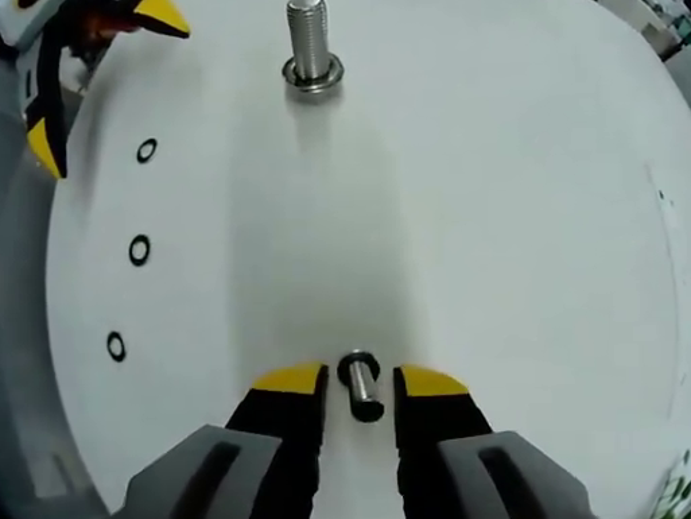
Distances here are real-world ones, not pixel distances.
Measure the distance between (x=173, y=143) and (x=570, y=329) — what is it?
0.278m

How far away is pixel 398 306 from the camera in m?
0.135

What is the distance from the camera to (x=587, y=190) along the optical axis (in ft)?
0.483

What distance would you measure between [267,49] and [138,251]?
0.167 meters

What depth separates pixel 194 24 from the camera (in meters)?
0.174

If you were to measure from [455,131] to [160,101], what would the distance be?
210mm

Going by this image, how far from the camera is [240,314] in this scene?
0.134 meters

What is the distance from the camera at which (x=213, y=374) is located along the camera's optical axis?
0.129m

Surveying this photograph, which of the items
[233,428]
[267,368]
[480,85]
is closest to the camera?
[233,428]

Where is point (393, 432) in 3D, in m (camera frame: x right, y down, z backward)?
(0.024, 0.088, -0.125)

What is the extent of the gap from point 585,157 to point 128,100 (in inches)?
14.69

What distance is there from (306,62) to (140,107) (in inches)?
5.67

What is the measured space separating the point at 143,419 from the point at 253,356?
95 mm

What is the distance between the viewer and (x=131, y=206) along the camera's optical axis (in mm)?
143

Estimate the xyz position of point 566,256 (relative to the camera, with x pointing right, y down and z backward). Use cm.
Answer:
(13.8, 0.0, -13.9)

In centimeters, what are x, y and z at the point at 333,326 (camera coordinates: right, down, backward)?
(-0.6, 3.2, -13.4)

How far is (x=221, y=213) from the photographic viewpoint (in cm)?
14.2

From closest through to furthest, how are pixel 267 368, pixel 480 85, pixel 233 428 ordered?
pixel 233 428 < pixel 267 368 < pixel 480 85

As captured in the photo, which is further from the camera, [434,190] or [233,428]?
[434,190]

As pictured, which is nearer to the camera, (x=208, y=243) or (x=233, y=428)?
(x=233, y=428)

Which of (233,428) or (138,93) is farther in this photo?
(138,93)

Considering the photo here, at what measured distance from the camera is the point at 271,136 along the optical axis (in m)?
0.150

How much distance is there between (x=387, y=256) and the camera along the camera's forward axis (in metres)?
0.139
